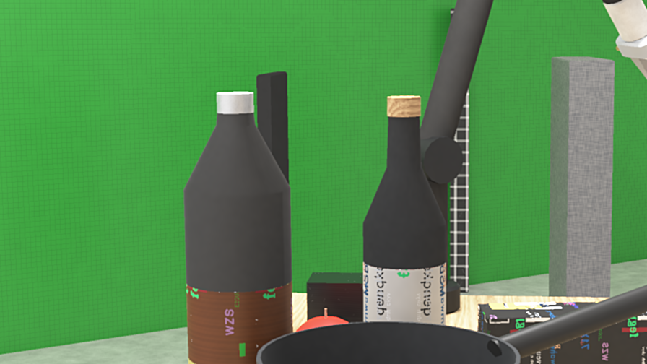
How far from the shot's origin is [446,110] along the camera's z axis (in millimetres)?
1439

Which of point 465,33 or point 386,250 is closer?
point 386,250

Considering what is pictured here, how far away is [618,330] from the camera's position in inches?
45.84

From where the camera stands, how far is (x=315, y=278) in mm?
1317

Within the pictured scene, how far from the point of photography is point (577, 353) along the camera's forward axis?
1.167 metres

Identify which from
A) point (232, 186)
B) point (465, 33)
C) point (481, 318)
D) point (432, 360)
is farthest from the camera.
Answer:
point (465, 33)

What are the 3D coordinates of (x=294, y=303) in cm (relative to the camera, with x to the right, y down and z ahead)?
(-3.9, 16.5, 152.7)

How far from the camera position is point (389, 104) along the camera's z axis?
101.4cm

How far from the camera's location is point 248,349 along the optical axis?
0.903 m

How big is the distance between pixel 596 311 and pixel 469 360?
0.112 metres

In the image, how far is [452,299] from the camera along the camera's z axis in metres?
1.453

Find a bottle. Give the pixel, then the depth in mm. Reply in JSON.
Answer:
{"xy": [404, 231], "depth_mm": 997}

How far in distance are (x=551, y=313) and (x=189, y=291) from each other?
1.417 ft

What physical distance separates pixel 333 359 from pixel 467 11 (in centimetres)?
63.9

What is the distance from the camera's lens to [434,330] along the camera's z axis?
3.106 feet

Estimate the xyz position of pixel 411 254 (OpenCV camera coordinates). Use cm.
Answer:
(7.8, 6.4, 99.9)

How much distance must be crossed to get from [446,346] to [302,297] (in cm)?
63.3

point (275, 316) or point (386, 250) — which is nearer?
point (275, 316)
